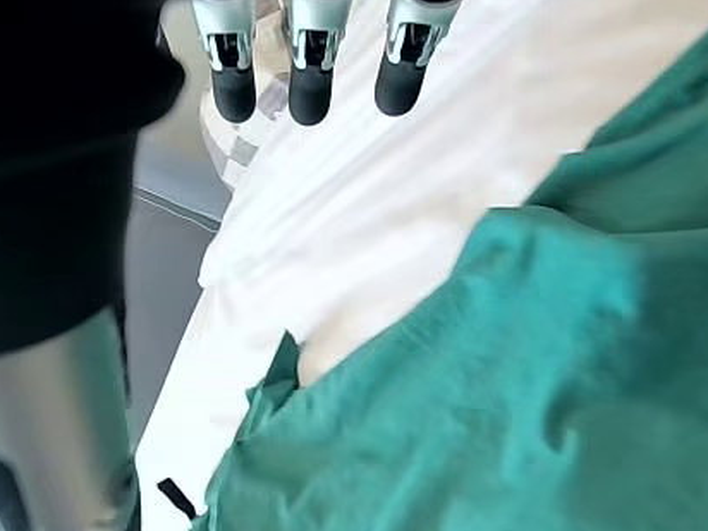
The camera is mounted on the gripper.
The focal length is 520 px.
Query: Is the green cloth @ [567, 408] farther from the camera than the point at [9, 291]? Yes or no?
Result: yes
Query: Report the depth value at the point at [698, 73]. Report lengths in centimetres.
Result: 21.3 centimetres
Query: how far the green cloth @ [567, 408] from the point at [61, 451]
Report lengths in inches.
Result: 6.8 inches
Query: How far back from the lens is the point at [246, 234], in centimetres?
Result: 90.8 centimetres
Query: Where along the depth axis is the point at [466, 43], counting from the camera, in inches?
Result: 17.1 inches
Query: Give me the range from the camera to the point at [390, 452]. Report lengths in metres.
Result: 0.282 metres
